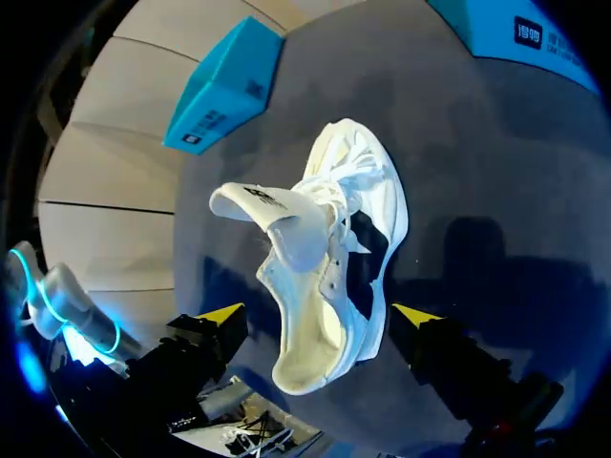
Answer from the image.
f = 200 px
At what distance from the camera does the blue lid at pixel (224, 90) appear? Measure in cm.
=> 27.7 cm.
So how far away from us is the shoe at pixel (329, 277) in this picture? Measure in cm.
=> 13.2 cm.
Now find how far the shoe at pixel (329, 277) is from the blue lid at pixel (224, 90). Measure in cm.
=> 38.3 cm.
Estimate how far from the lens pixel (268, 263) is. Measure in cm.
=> 16.2 cm.
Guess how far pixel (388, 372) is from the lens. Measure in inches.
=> 7.9 in.
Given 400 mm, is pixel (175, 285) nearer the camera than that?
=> No.
